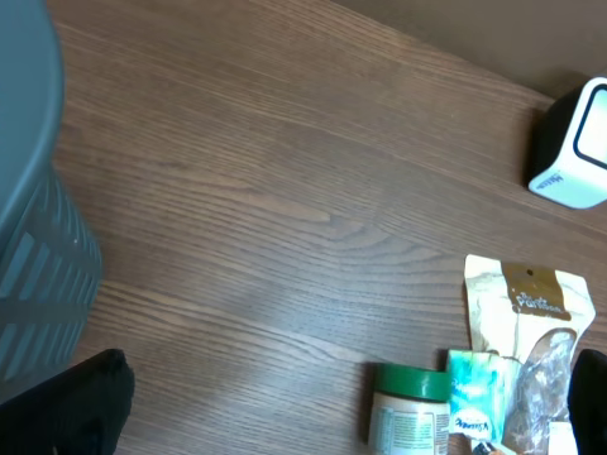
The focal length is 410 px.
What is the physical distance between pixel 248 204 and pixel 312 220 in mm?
66

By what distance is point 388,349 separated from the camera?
0.40 metres

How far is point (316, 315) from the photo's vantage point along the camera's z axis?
1.300ft

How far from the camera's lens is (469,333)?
422 millimetres

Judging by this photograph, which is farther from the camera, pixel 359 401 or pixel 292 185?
pixel 292 185

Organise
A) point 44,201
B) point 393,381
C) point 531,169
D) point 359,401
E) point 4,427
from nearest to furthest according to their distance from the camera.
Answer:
1. point 4,427
2. point 44,201
3. point 393,381
4. point 359,401
5. point 531,169

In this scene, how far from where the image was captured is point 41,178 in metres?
0.13

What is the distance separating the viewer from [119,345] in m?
0.36

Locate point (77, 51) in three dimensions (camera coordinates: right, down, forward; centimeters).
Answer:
(-21.8, -17.2, 41.3)

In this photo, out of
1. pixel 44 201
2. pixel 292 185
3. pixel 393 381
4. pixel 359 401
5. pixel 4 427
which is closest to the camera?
pixel 4 427

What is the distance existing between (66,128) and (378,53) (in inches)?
13.39

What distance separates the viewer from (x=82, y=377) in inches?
3.13

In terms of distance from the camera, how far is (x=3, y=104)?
5.19 inches

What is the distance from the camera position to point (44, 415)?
69mm

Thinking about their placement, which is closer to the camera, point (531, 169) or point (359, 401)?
point (359, 401)

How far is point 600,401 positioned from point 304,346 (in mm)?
322

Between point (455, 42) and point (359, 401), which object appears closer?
point (359, 401)

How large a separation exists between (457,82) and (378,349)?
1.098 feet

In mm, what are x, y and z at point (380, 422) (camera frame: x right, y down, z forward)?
(65, 164, 339)

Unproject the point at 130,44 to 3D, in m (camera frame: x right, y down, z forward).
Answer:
(-0.173, -0.184, 0.425)

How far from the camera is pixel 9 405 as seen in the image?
6.9 centimetres

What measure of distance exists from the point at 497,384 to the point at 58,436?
16.00 inches

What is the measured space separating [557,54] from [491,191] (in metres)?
0.18
